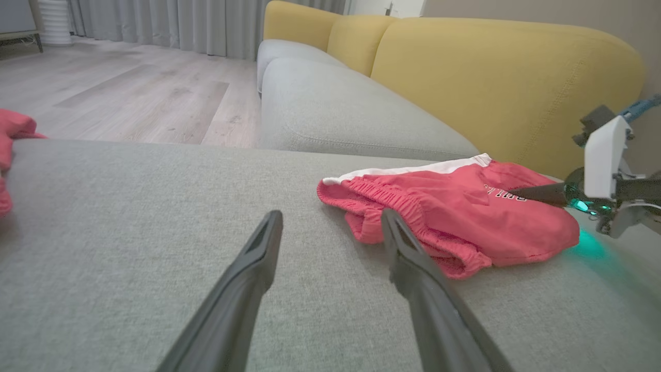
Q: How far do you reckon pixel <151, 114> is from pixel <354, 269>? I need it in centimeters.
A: 150.3 cm
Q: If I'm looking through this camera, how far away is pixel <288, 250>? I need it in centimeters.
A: 18.7 cm
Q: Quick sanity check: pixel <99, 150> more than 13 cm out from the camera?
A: yes
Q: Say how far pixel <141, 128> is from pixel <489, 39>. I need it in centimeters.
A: 140.8 cm
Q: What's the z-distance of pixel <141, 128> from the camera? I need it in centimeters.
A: 112.2 cm
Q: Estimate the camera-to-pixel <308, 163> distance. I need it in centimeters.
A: 32.1 cm
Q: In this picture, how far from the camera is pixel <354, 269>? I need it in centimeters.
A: 18.5 cm
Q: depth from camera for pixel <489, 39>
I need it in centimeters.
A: 75.4 cm
